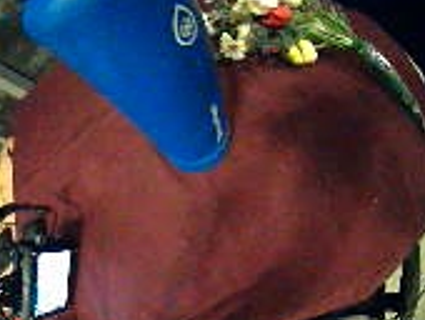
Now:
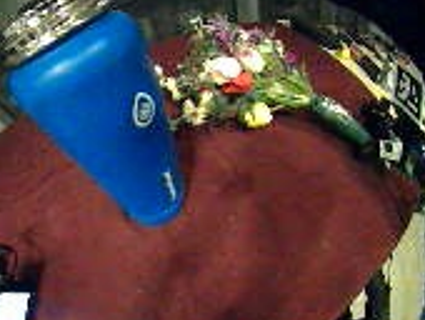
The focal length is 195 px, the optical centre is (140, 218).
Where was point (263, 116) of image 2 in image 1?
[310, 51]
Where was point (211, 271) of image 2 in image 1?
[259, 221]
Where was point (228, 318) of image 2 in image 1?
[276, 274]
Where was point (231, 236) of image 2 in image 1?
[281, 183]
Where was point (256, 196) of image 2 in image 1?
[304, 139]
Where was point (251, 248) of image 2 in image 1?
[302, 198]
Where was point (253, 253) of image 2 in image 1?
[305, 203]
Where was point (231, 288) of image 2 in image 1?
[280, 241]
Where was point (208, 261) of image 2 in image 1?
[257, 210]
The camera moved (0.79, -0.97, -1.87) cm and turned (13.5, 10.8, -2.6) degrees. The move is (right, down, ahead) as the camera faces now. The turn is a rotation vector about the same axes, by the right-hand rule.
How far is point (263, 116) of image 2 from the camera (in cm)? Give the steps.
Same point in image 1: (310, 51)
Lens distortion: too large to triangulate
Depth by eye ≈ 27.9 cm
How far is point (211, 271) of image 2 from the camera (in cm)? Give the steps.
Same point in image 1: (259, 221)
Lens distortion: too large to triangulate
Depth by eye ≈ 28.1 cm
